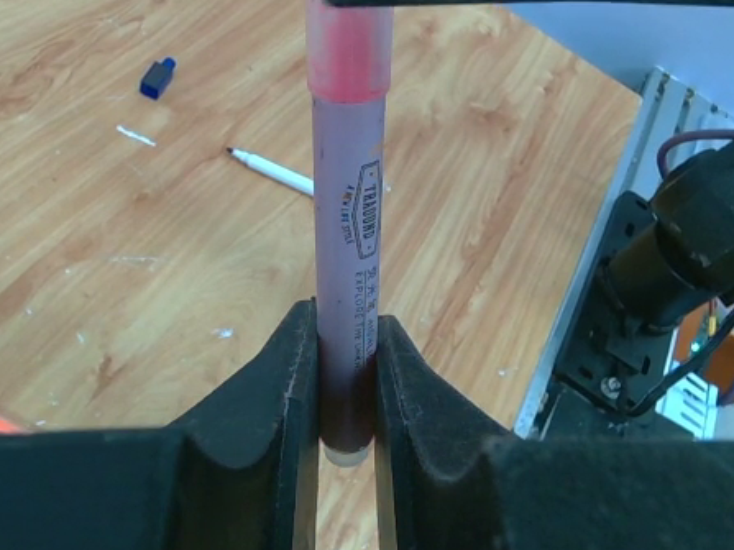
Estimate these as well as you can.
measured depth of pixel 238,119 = 0.434m
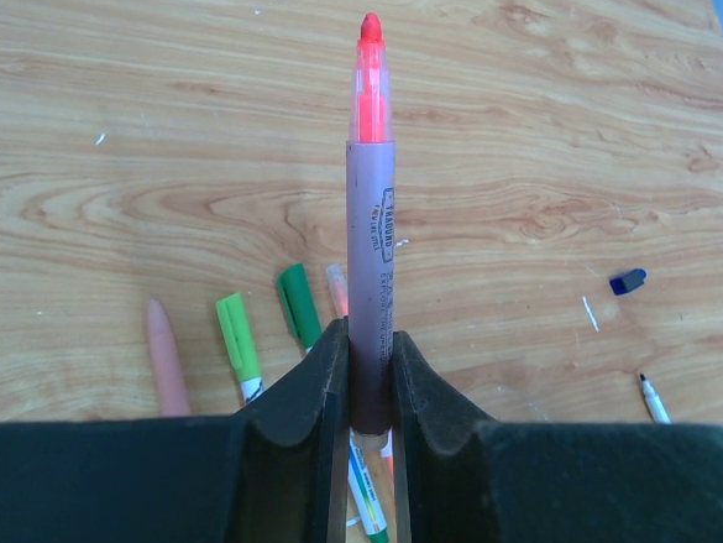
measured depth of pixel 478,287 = 0.304m
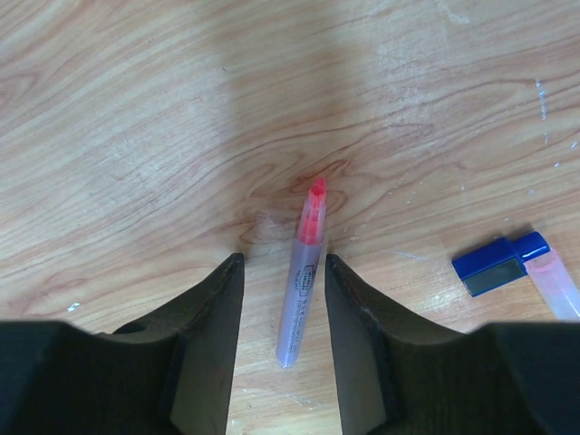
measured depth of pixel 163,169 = 0.129m
